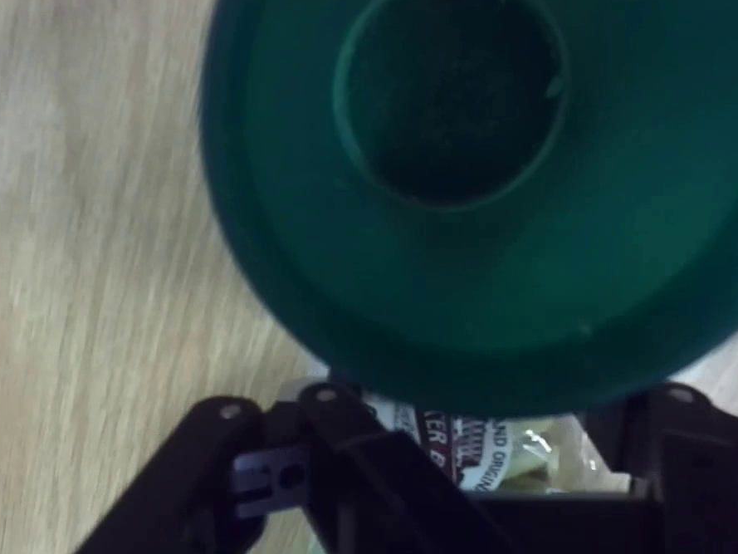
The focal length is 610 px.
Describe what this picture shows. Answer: A dark green round container fills much of the view above a wood-look surface, with black gripper fingers and a clear plastic packet with a printed label below it.
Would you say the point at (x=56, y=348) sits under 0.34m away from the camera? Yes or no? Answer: yes
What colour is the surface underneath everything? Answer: light brown
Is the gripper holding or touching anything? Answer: a clear plastic packet, it seems
